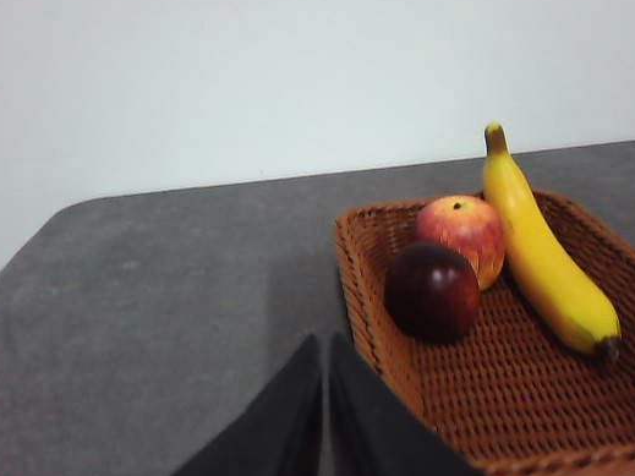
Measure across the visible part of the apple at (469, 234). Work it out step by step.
True span ≈ 6.9 cm
Edges: (430, 202), (503, 261)
Apparent span = √((503 − 430)² + (261 − 202)²) = 94 px
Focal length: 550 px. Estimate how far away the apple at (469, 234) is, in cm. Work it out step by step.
Distance from the camera = focal length × true span / apparent span = 550 × 6.9 / 94 = 40.4 cm
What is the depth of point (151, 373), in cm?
38.4
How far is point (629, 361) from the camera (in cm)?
33.5
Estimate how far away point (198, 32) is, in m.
0.650
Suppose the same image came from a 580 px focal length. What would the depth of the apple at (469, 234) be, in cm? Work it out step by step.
Distance from the camera = focal length × true span / apparent span = 580 × 6.9 / 94 = 42.6 cm
